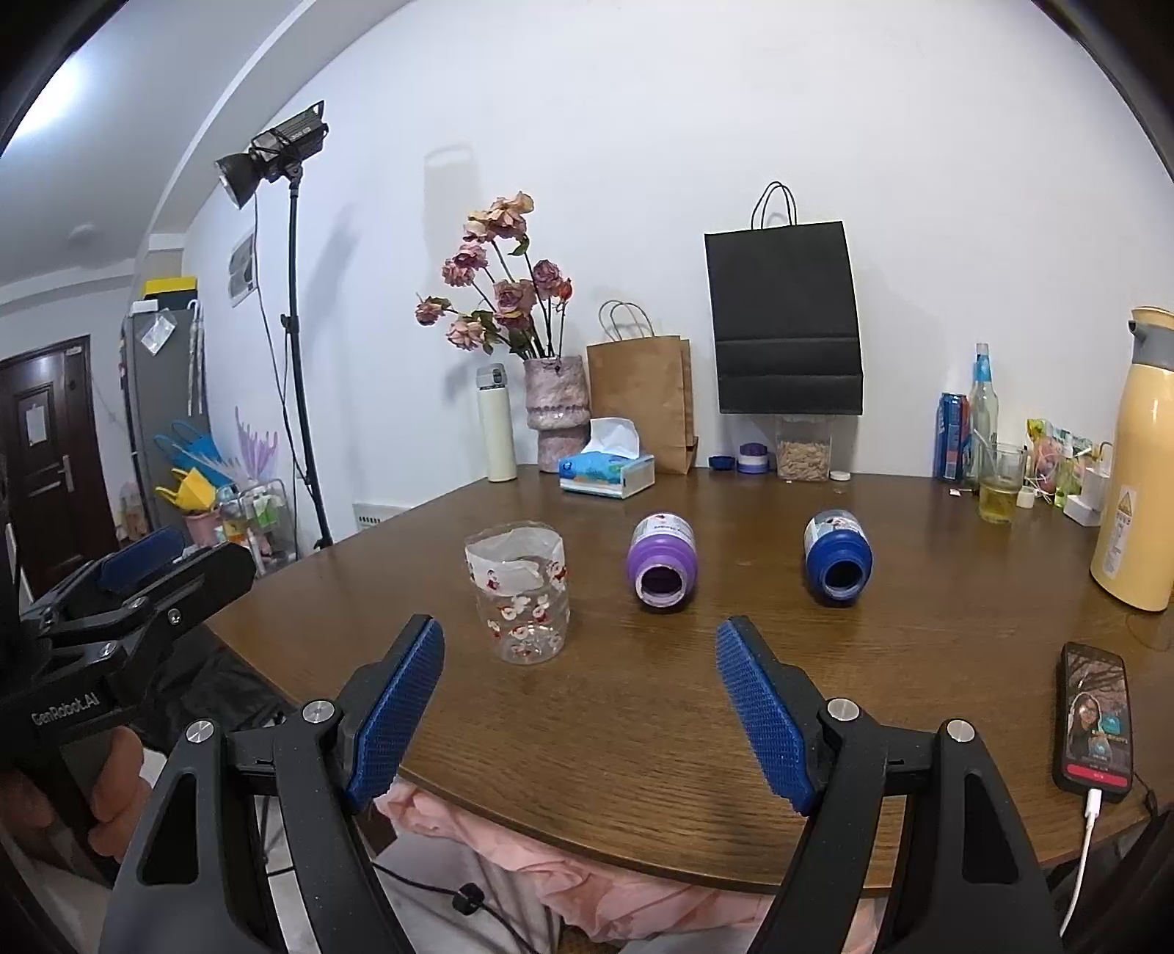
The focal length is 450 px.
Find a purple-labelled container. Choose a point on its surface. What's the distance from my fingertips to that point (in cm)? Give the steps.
Where the fingertips would meet: at (584, 622), depth ≈ 12.9 cm
Purple-labelled container: at (662, 555), depth ≈ 36.8 cm
Forward = object depth − fingertip depth = 36.8 − 12.9 = 23.9 cm
Right of the fingertips ≈ 6.6 cm
Down from the fingertips ≈ 1.0 cm
Distance = √(forward² + right² + down²) = √(23.9² + 6.6² + 1.0²) = 24.8 cm
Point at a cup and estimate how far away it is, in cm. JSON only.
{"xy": [515, 564], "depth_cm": 29.3}
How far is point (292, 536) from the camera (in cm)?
177.9
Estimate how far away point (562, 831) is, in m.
0.181
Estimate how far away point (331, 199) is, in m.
1.160
